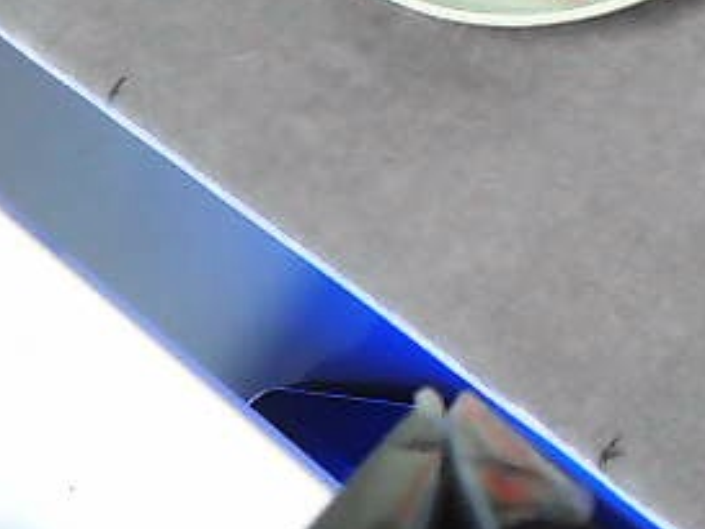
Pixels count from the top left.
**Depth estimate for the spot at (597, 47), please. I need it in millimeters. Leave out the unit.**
368

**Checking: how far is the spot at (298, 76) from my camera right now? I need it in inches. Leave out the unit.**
15.8

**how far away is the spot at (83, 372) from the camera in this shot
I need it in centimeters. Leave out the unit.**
41.5

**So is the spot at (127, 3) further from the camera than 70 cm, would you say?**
nope

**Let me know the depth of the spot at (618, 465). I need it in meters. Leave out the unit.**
0.337

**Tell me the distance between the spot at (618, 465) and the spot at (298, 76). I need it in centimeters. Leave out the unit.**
17.0

